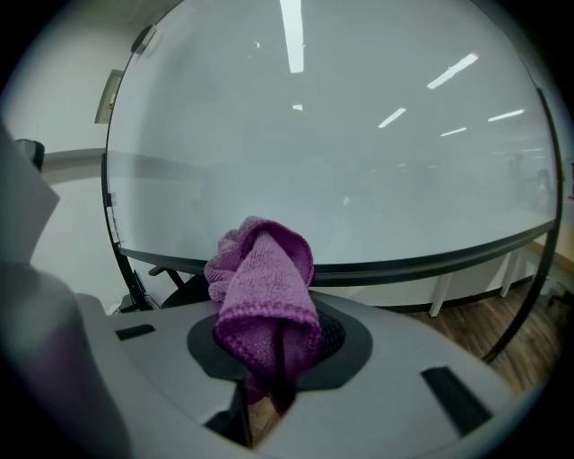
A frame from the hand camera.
- From this vantage point, how far off is the surface at (x=367, y=297)?
- around 76.3 centimeters
